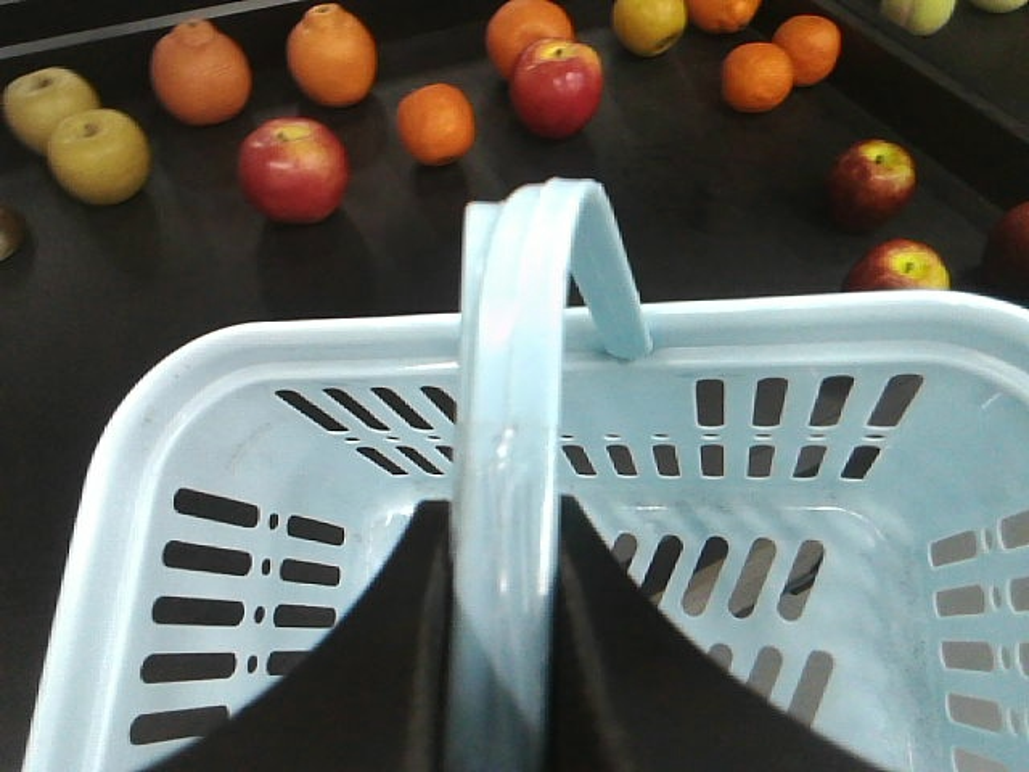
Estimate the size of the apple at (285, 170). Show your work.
Physical size ≈ 9.1 cm
Endpoints: (238, 170), (348, 170)
Size in pixels = 348 - 238 = 110 px
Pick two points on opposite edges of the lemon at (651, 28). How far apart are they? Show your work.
Physical size ≈ 7.8 cm
Endpoints: (613, 28), (684, 28)
Size in pixels = 684 - 613 = 71 px
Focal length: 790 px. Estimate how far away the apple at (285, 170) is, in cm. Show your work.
Distance = focal length × physical size / size in pixels = 790 × 9.1 / 110 = 65.4 cm
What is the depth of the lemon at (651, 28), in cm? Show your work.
Distance = focal length × physical size / size in pixels = 790 × 7.8 / 71 = 86.8 cm
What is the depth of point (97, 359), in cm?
61.9
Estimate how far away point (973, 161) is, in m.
0.781
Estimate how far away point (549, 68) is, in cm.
76.8
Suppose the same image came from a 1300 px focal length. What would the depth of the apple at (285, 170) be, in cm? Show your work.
Distance = focal length × physical size / size in pixels = 1300 × 9.1 / 110 = 107.5 cm
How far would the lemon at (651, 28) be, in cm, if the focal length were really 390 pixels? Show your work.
Distance = focal length × physical size / size in pixels = 390 × 7.8 / 71 = 42.8 cm
